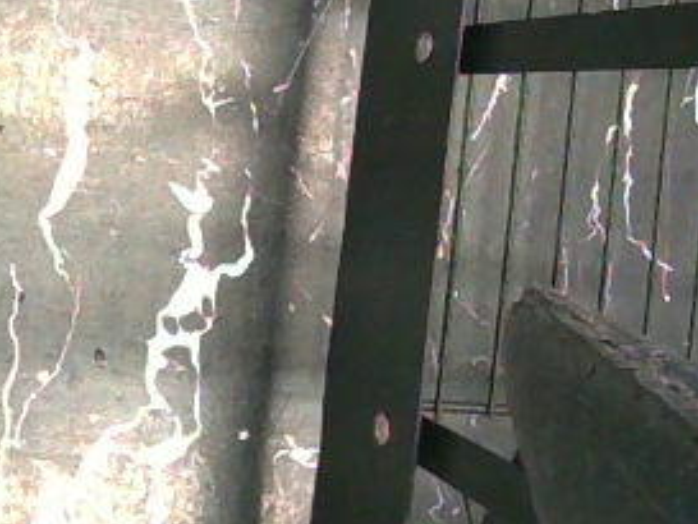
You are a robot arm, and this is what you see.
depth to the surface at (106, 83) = 297 mm.
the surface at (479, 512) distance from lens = 358 mm.
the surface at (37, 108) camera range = 289 mm.
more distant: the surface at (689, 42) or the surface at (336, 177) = The surface at (336, 177).
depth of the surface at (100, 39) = 296 mm.
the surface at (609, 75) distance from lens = 370 mm.
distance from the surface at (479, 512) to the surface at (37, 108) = 184 mm.
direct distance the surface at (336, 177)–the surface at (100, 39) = 81 mm.
